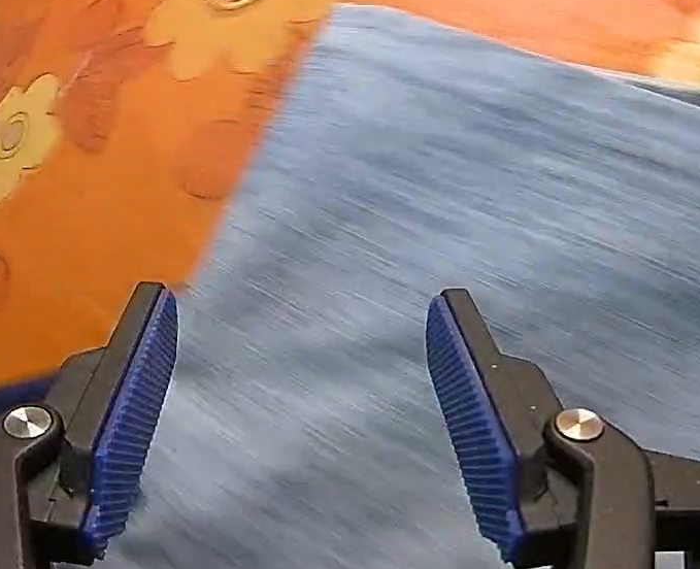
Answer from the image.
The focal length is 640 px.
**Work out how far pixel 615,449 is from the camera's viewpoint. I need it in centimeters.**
Its depth is about 8.1 cm.

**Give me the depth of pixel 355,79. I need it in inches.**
I'd say 8.0 in.

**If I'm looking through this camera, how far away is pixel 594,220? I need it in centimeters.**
Looks like 16.5 cm.

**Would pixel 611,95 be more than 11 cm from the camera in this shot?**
yes

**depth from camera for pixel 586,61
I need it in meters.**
It's about 0.191 m away.

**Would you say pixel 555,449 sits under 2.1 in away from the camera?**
no

